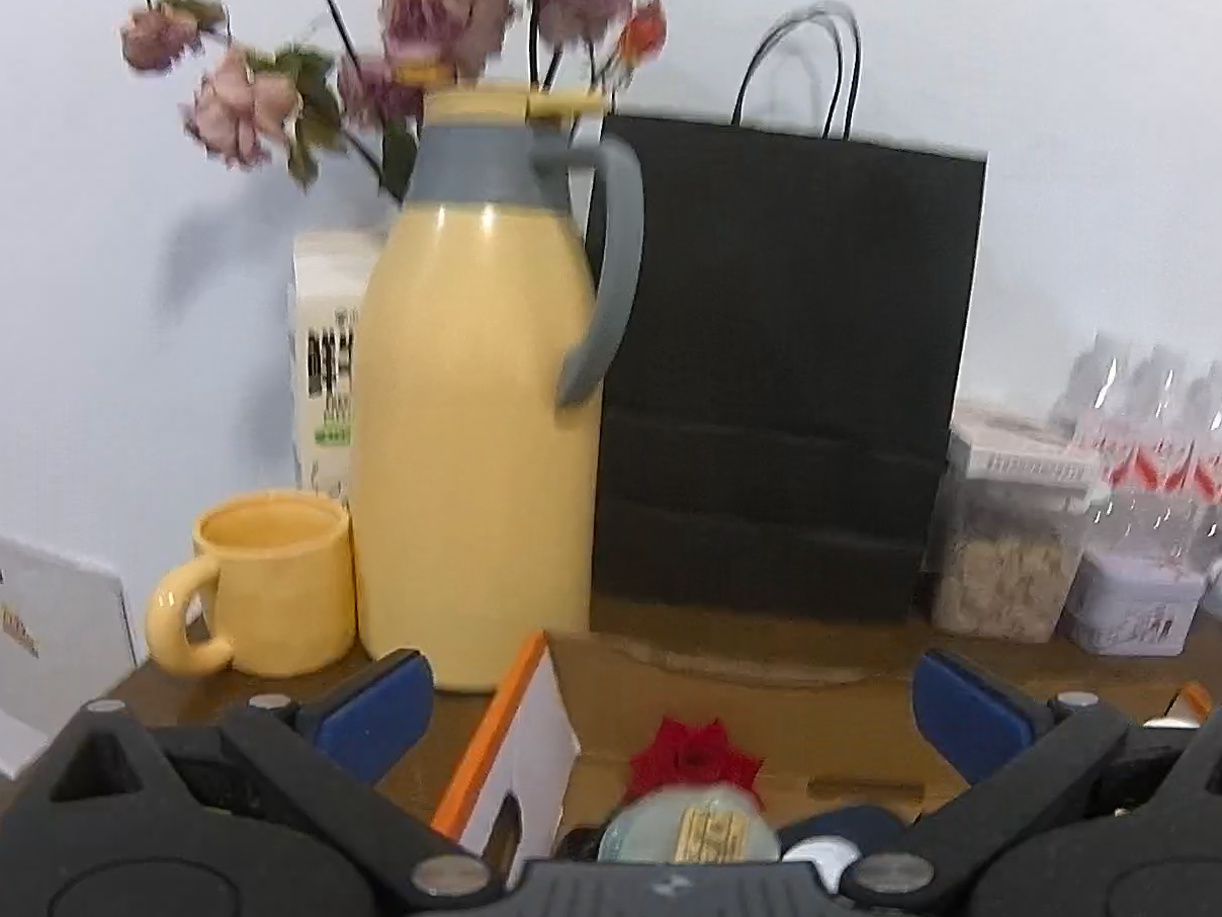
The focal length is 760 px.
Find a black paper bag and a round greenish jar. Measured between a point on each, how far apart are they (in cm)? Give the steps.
Black paper bag: pixel (780, 369), depth ~ 48.7 cm
Round greenish jar: pixel (689, 830), depth ~ 21.6 cm
Difference in the image plane ~ 18.8 cm
Depth difference = 48.7 - 21.6 = 27.1 cm
Straight-line distance = sqrt(difference in the image plane**2 + depth difference**2) = sqrt(18.8**2 + 27.1**2) = 33.0 cm
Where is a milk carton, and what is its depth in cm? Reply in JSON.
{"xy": [325, 359], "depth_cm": 43.2}
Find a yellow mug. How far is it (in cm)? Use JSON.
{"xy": [269, 592], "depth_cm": 35.7}
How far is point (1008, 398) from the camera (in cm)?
58.7
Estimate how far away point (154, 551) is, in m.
0.69
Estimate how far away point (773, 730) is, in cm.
33.4
